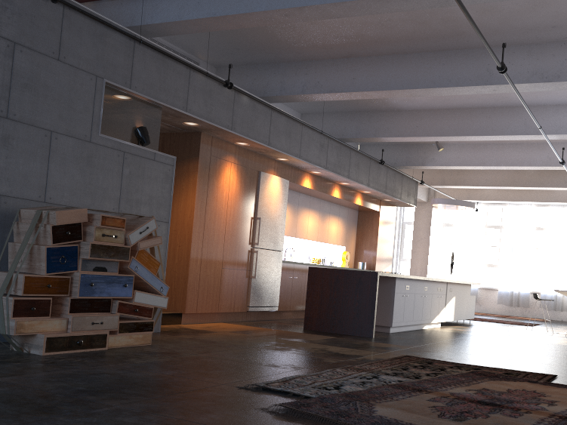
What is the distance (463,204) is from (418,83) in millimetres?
6431

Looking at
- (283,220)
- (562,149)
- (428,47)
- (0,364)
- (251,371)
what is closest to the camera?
(0,364)

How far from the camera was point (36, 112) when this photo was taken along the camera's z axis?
6.54m

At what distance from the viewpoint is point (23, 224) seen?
5996mm

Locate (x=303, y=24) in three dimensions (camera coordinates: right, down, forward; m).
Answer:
(0.25, -2.36, 8.55)

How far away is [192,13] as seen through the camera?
7.37 m

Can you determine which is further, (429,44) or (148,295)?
(429,44)

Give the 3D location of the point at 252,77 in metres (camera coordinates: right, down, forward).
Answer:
(-0.47, -2.06, 10.42)

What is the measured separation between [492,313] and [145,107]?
56.0ft

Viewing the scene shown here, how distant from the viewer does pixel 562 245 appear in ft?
69.2

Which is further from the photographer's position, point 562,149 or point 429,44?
point 562,149

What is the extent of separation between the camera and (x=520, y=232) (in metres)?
21.8

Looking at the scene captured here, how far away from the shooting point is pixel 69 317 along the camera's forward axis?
596 centimetres

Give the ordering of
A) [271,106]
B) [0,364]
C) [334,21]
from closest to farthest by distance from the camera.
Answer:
[0,364] → [334,21] → [271,106]

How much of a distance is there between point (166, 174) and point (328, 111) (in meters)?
5.41

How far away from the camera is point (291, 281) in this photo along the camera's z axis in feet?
39.4

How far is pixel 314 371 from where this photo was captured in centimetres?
581

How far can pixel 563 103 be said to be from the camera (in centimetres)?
1076

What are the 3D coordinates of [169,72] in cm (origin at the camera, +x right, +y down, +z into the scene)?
(-135, -167, 819)

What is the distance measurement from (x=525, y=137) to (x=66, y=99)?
762cm

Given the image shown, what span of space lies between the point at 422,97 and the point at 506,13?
374 cm

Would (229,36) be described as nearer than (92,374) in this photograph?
No

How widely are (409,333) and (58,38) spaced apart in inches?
277
